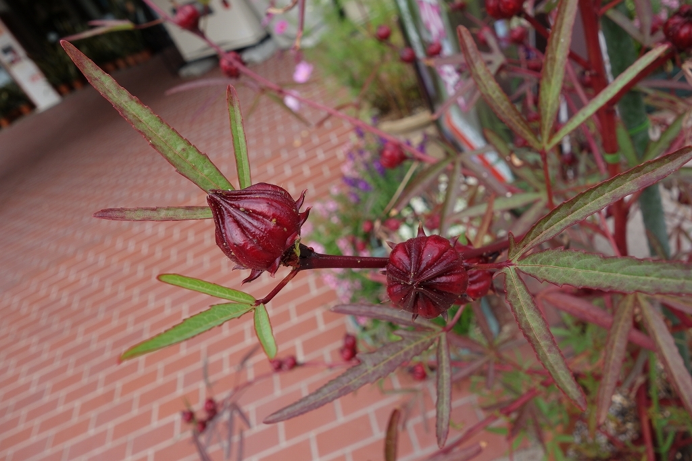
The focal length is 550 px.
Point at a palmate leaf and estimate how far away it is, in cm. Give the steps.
Position in the image: (359, 374)
Edges: (265, 423), (435, 333)
Size in the image = √((435 - 265)² + (423 - 333)²) = 192 px
Actual size ≈ 7.8 cm
Depth = focal length × actual size / size in the image = 550 × 7.8 / 192 = 22.3 cm
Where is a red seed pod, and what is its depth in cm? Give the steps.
Position in the image: (256, 225)
Edges: (207, 202), (296, 239)
Size in the image = √((296 - 207)² + (239 - 202)²) = 96 px
Actual size ≈ 3.1 cm
Depth = focal length × actual size / size in the image = 550 × 3.1 / 96 = 17.8 cm
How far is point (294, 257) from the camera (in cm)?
18.2
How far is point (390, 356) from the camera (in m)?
0.229
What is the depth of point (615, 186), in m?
0.177
